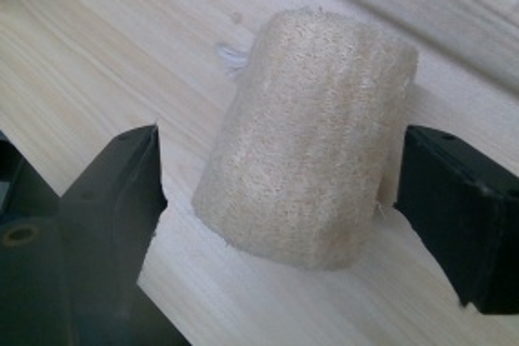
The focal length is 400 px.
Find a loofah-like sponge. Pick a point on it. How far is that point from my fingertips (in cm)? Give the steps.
Where the fingertips would meet: at (276, 150), depth: about 11.2 cm
Loofah-like sponge: at (284, 199), depth: about 12.1 cm
Ahead = object depth - fingertip depth = 12.1 - 11.2 = 0.9 cm
Right of the fingertips: about 0.3 cm
Down from the fingertips: about 1.6 cm
Distance = sqrt(ahead^2 + right^2 + down^2) = sqrt(0.9^2 + 0.3^2 + 1.6^2) = 1.9 cm
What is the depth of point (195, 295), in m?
0.20
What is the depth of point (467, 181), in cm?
7.4
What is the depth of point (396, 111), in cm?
13.0
